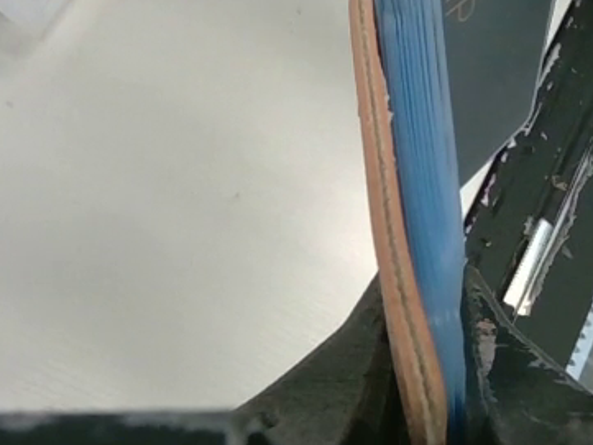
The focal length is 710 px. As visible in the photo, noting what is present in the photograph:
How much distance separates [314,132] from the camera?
478 mm

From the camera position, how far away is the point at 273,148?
0.472m

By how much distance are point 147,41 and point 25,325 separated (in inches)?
7.18

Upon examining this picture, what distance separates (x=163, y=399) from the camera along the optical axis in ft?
1.455

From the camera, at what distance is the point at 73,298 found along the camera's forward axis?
1.449ft

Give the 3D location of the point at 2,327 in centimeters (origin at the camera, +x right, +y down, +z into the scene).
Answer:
(-15.9, 5.7, 43.4)

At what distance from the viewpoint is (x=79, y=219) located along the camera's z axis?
0.447 m

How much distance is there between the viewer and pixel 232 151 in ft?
1.532

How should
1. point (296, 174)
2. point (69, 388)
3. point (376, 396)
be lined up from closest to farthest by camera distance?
point (376, 396), point (69, 388), point (296, 174)

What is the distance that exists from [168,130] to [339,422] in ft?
1.321

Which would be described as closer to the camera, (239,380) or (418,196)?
(418,196)

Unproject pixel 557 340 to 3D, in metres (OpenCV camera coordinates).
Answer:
(0.187, 0.086, 0.490)

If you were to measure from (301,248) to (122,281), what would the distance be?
0.352ft

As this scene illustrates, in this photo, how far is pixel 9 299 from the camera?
43.6 centimetres

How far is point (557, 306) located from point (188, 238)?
0.260 meters

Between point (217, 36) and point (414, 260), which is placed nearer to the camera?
point (414, 260)

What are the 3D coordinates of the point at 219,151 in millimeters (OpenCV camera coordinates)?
(-46, -45, 465)

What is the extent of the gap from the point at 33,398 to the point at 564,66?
1.376 ft

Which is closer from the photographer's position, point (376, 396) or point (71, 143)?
point (376, 396)

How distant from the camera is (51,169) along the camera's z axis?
0.448m

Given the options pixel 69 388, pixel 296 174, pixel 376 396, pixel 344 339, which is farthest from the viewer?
pixel 296 174

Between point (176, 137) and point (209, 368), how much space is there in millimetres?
143

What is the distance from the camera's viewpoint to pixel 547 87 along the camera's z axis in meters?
0.514
